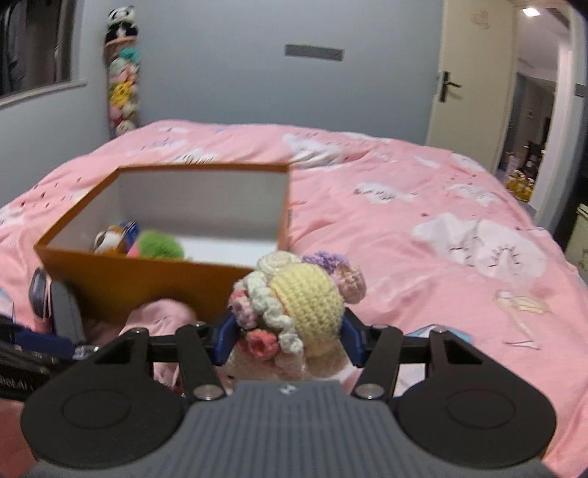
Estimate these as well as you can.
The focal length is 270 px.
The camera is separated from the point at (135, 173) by 0.39 metres.
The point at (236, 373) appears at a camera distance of 0.13 metres.
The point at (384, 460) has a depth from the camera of 0.03 metres.
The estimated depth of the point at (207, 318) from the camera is 0.25 metres.
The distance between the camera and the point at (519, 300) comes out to 0.18 metres.
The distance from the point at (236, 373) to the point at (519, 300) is 0.24 metres.
